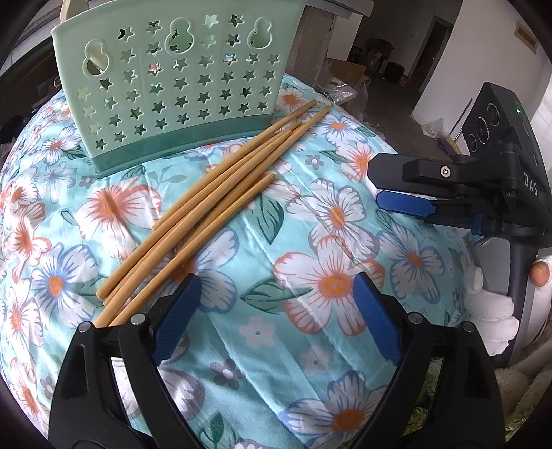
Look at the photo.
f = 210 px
**Question:** How much distance separates the camera from the spot at column 426, row 168? Reply in plain English.
**Answer:** The depth is 69 millimeters.

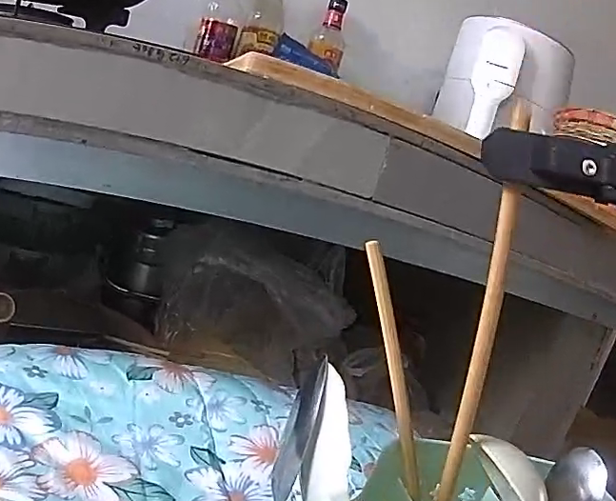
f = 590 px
**Question:** How much distance separates the camera from the spot at column 499, row 485? Reply in plain English.
**Answer:** The depth is 229 millimeters.

